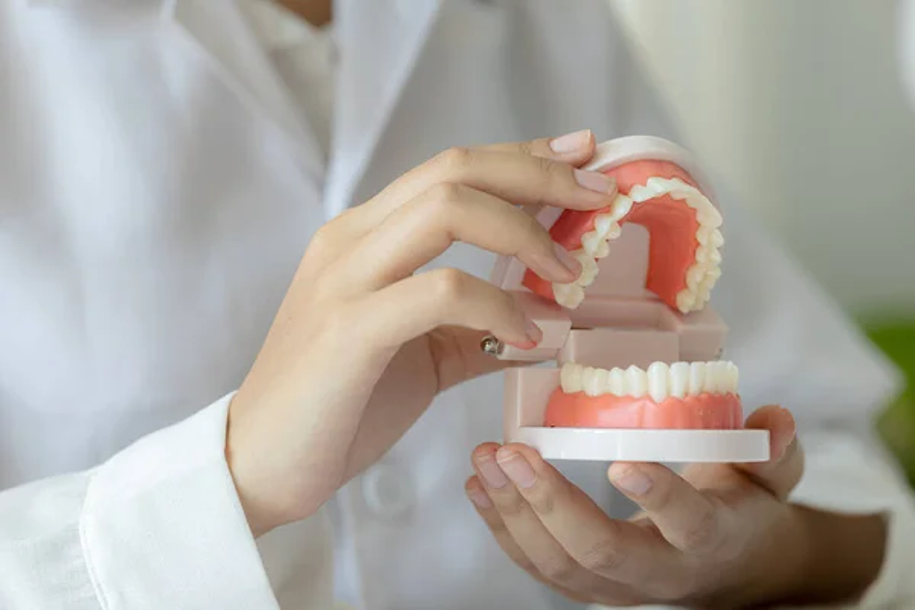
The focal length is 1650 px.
Input: Distance from camera to the white plastic base near (x=648, y=446): does it exceed 100 centimeters?
(A) Yes (B) No
Output: B
Input: Length of the straight line joining the white plastic base near (x=648, y=446) and the pink gum near (x=644, y=412) (centimetres)?
Output: 1.1 centimeters
Input: What's the depth to the pink gum near (x=644, y=412)?
(A) 48.4 centimeters (B) 69.5 centimeters
Output: A
Input: Quick sanity check: the dental model near (x=630, y=325) more than 30 centimeters out from the camera?
(A) No (B) Yes
Output: B
Input: Does the camera see the spot at (x=90, y=232) at a greater distance than the spot at (x=371, y=321)?
(A) No (B) Yes
Output: B
